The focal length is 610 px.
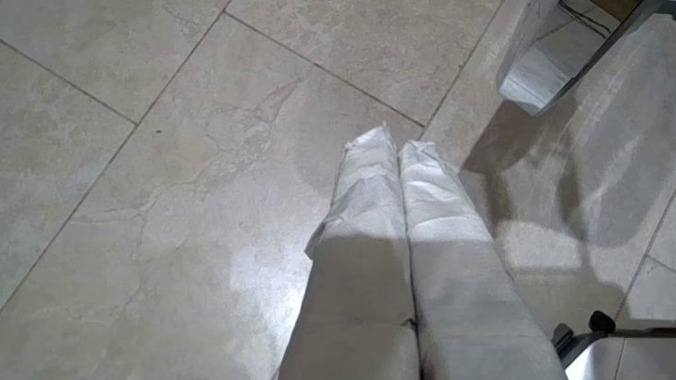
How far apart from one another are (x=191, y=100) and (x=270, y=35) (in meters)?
0.143

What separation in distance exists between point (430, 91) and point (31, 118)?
54.3cm

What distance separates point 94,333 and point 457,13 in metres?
0.650

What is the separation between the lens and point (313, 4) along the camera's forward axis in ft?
2.850

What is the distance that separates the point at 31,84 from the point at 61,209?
186mm

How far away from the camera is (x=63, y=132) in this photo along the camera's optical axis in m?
0.811

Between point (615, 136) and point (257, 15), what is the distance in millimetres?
528

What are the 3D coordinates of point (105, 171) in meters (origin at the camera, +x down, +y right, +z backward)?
(-0.025, -0.308, -0.799)

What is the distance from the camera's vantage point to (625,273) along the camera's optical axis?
78.6 centimetres

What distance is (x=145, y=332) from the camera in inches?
29.49

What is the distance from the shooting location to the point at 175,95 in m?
0.830

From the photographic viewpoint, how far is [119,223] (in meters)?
0.783

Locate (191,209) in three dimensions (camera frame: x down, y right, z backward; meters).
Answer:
(0.025, -0.191, -0.791)

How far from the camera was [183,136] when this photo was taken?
815 mm

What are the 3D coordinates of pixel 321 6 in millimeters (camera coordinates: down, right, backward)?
(-264, -24, -868)

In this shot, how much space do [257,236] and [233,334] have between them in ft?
0.412

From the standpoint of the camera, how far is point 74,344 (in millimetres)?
743

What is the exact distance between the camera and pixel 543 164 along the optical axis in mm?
819
